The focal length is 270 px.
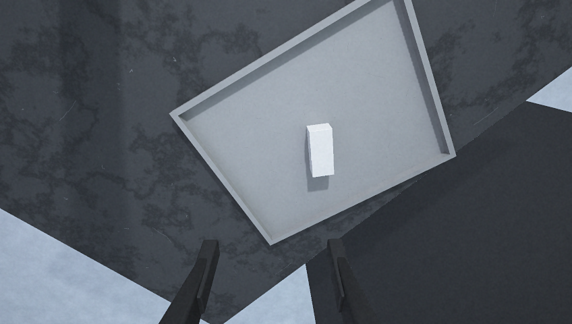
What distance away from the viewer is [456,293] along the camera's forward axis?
0.591m

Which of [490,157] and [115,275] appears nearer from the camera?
[490,157]

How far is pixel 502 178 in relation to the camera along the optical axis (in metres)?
0.688

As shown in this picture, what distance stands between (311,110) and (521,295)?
547 millimetres

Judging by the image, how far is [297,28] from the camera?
0.308m

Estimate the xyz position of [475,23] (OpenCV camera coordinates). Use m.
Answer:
(0.224, -0.163, 0.319)

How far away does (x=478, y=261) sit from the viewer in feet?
1.974

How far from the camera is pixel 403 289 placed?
2.227ft

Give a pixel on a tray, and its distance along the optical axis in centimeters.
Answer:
(339, 87), 33.7 centimeters

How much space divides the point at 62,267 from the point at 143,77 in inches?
60.39

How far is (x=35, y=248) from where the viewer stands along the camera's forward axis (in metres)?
1.292

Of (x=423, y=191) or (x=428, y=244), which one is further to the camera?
(x=423, y=191)

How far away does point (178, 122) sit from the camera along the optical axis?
0.330m

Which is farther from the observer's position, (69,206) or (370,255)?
(370,255)

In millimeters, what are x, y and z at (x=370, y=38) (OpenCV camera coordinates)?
(99, -143, 315)

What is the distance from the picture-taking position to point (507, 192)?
65.8 cm

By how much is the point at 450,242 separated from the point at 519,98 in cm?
43.3

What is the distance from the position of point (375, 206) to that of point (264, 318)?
1496mm

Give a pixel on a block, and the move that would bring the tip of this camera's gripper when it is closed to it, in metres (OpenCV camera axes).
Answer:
(320, 149), offset (0.051, -0.058, 0.209)
